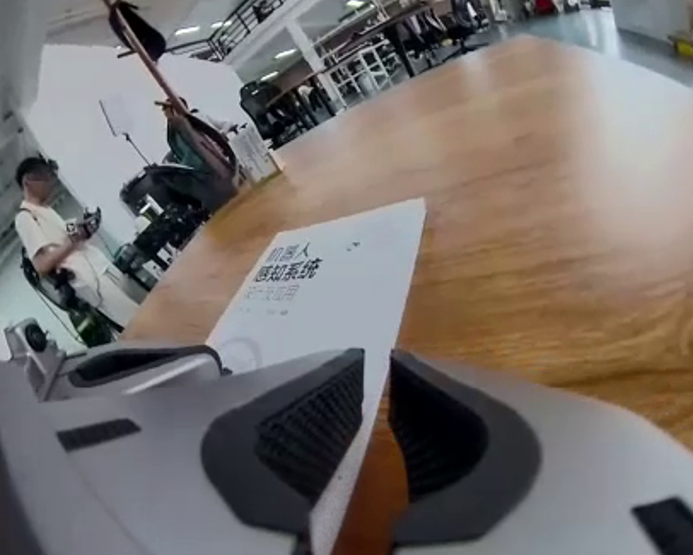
Input: In terms of depth, which comes first from the camera: the point at <540, 11> or the point at <511, 388>? Reply in plain English.
Output: the point at <511, 388>
Input: Would you say the point at <140, 175> or the point at <553, 280> is farther from the camera? Reply in plain English.
Output: The point at <140, 175> sits farther back.
Input: What distance is the point at <395, 258> from the camera at? Reply in plain English.
Output: The depth is 18.4 centimetres.
Input: Figure out whether the point at <345, 122> or the point at <168, 176> is nearer the camera. Reply in plain English.
Output: The point at <345, 122> is closer.
Input: How long would a straight line from the point at <140, 175> to the point at <168, 176> be? Reply in plain English.
Output: The distance is about 238.4 centimetres.
Input: Using depth, how far is the point at <553, 280> from the point at <511, 388>? Reply in plain English.
Output: 7.1 centimetres or so.
